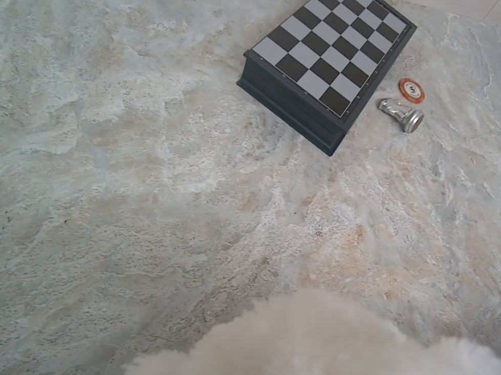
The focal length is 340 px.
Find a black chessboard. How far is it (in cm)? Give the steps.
Position in the image: (316, 68)
Endpoints: (284, 22), (373, 91)
Apparent size = sqrt((373 - 284)^2 + (91 - 22)^2) = 113 px
Actual size: about 12.3 cm
Distance from the camera = focal length * actual size / apparent size = 340 * 12.3 / 113 = 37.0 cm
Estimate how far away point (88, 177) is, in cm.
27.0
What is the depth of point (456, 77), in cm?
53.5
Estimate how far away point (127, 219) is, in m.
0.268
